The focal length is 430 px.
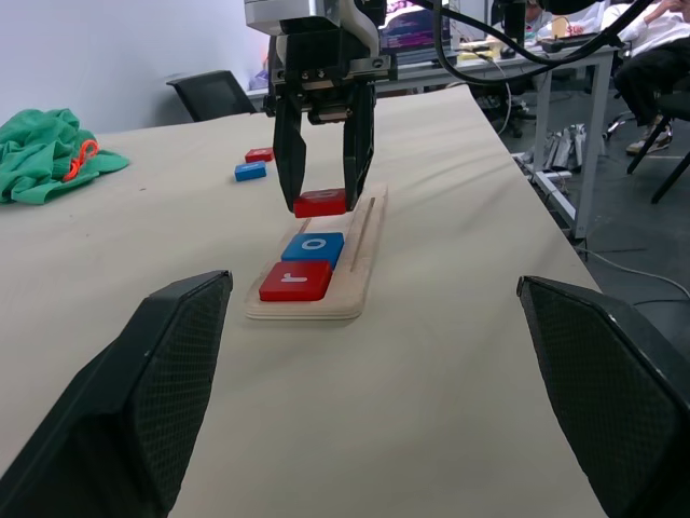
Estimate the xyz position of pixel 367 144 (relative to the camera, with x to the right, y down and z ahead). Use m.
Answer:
(0.012, -0.066, 0.239)

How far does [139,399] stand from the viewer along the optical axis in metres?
0.058

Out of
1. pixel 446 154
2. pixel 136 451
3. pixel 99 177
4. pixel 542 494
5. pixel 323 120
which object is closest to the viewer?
pixel 136 451

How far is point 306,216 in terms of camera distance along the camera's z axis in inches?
9.79

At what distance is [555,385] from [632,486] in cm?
2.5

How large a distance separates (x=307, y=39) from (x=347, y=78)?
28 mm

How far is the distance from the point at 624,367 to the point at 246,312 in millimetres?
163

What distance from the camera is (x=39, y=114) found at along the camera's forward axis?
21.43 inches

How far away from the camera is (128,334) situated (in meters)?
0.066

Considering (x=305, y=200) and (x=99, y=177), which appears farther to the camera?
(x=99, y=177)

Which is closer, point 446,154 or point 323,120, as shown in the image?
point 323,120

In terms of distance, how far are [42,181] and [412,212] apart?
0.436 meters

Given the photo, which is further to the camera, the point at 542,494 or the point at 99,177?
the point at 99,177

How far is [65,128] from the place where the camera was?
20.78 inches

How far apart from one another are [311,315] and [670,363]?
0.147m

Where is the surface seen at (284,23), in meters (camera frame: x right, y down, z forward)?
(-0.028, -0.110, 0.195)

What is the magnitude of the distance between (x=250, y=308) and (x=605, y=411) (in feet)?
0.515

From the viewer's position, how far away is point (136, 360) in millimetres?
61

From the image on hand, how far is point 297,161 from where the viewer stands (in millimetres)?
248

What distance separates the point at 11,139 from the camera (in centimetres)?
52.2

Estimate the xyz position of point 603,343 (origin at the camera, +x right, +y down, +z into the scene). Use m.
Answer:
(0.043, 0.014, 0.069)

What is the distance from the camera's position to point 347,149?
23.8cm

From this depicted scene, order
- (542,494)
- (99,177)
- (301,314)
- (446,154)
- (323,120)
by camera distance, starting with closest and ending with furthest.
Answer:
(542,494)
(301,314)
(323,120)
(446,154)
(99,177)
